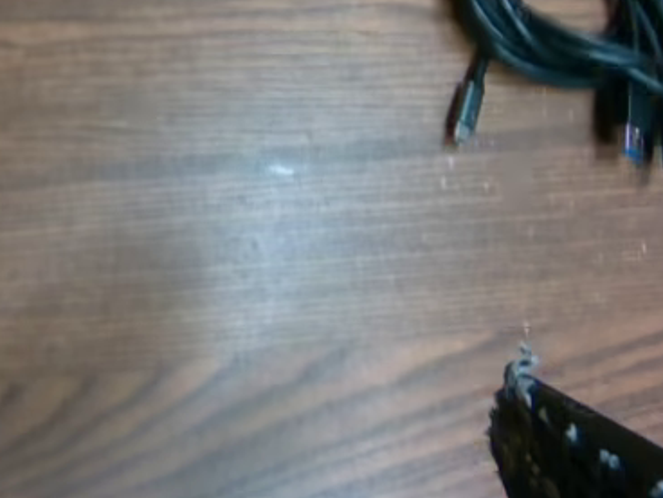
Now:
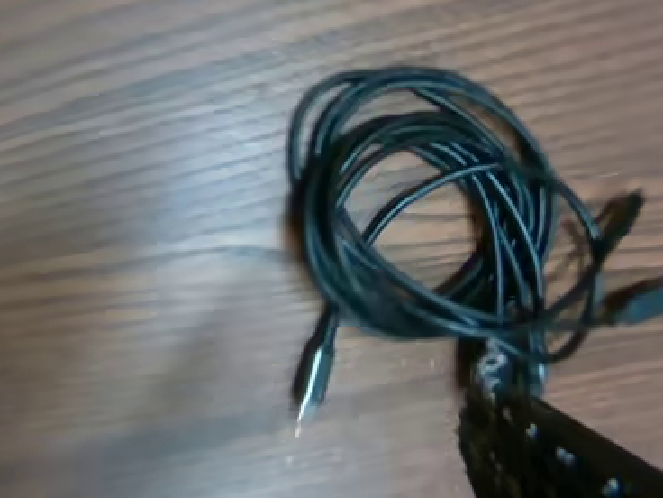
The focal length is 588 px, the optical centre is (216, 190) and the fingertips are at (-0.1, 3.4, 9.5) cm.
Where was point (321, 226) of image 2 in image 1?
out of view
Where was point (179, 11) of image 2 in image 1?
out of view
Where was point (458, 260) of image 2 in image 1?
[593, 29]
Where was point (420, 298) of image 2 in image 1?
[569, 36]
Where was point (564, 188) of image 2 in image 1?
out of view
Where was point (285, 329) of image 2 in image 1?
[439, 73]
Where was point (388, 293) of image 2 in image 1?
[540, 32]
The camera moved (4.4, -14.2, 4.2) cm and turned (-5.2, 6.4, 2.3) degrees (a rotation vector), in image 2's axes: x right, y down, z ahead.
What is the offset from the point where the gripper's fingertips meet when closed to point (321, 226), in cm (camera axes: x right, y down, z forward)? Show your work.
Match in image 1: out of view, so can't triangulate
Depth ≈ 22.9 cm
Right of the camera = (x - centre x) * depth / focal length = (321 - 216) * 22.9 / 588 = 4.1 cm
Down from the camera = (y - centre y) * depth / focal length = (226 - 190) * 22.9 / 588 = 1.4 cm
Offset = (right, down, depth) - fingertips = (4.1, 1.4, 22.9) - (-0.1, 3.4, 9.5) = (4.2, -2.0, 13.4) cm
Would the fingertips close on that exact spot? no
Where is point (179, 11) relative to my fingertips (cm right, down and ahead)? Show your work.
Match in image 1: out of view, so can't triangulate
Depth ≈ 24.5 cm
Right of the camera = (x - centre x) * depth / focal length = (179 - 216) * 24.5 / 588 = -1.5 cm
Down from the camera = (y - centre y) * depth / focal length = (11 - 190) * 24.5 / 588 = -7.5 cm
Offset = (right, down, depth) - fingertips = (-1.5, -7.5, 24.5) - (-0.1, 3.4, 9.5) = (-1.4, -10.9, 15.0) cm
Would the fingertips close on that exact spot? no
